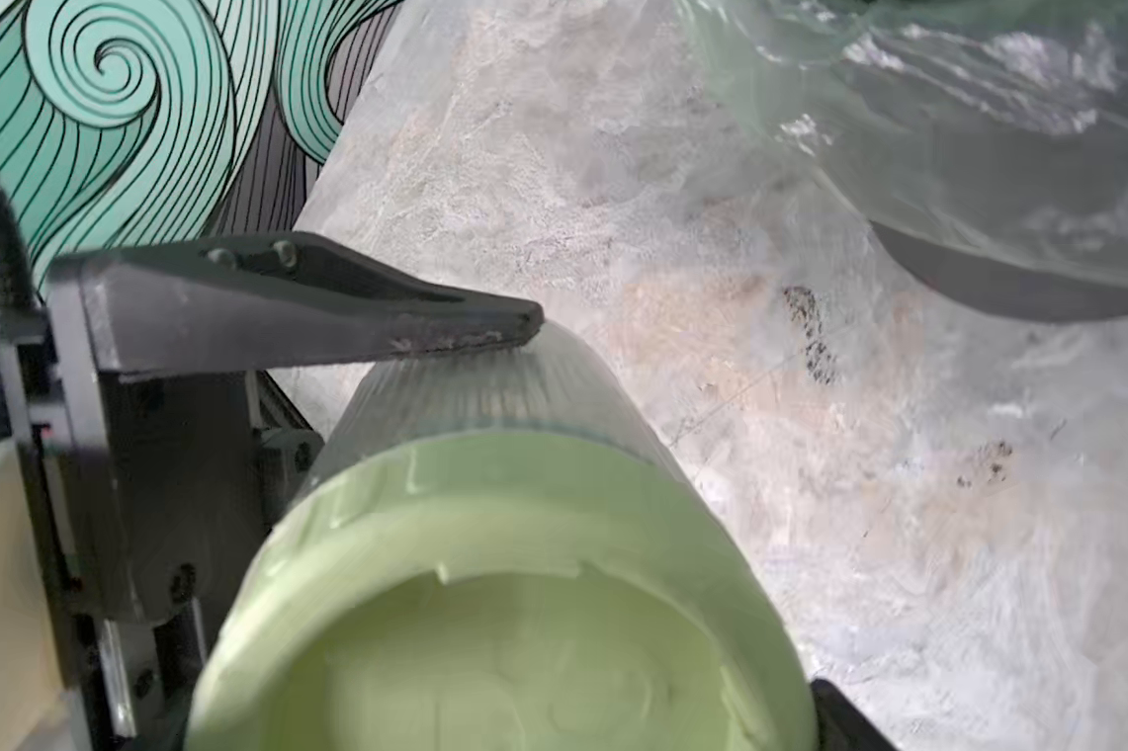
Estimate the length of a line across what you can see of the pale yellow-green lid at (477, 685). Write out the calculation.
True size ≈ 6.9 cm
Edges: (199, 685), (806, 685)
Size in the image = 806 - 199 = 607 px
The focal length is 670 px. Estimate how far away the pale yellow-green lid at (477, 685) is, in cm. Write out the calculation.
Distance = focal length × true size / size in the image = 670 × 6.9 / 607 = 7.6 cm
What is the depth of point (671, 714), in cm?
8.3
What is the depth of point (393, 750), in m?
0.084
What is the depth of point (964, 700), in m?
0.305
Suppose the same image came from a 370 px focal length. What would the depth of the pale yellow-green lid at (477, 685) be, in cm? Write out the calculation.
Distance = focal length × true size / size in the image = 370 × 6.9 / 607 = 4.2 cm
